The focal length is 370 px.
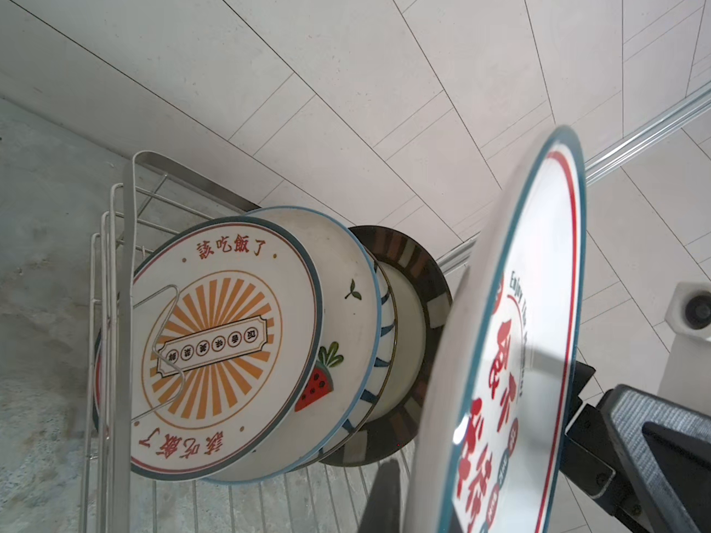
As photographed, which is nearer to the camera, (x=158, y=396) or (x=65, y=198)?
(x=158, y=396)

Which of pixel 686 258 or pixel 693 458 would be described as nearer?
pixel 693 458

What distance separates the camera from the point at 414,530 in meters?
0.06

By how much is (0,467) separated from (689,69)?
3.244 ft

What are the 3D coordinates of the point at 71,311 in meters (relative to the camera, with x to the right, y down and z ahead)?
(-0.222, 0.034, 0.323)

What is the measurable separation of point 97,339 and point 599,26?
0.69m

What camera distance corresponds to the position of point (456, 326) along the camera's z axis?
0.07 metres

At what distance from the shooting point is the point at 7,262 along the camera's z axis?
1.012 ft

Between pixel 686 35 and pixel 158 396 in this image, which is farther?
pixel 686 35

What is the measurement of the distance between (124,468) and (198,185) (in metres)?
0.23

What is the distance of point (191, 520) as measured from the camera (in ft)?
1.01

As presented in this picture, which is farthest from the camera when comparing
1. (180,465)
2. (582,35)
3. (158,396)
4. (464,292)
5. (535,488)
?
(582,35)

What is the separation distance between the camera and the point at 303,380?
24.5 centimetres

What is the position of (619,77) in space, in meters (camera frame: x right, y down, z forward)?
(0.446, -0.298, 0.569)

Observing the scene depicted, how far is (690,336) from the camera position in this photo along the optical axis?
191 mm

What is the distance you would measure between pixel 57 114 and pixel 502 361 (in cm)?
48.9

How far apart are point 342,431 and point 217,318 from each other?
0.12 meters

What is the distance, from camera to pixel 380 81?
1.585 feet

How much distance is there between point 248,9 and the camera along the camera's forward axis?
0.39m

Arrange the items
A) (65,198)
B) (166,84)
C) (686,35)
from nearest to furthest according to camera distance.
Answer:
(65,198) → (166,84) → (686,35)

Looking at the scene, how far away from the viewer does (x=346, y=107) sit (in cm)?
50.1

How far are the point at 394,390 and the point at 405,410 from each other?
0.067 feet

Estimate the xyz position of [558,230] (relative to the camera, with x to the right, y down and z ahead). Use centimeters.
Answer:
(9.7, -1.6, 16.4)
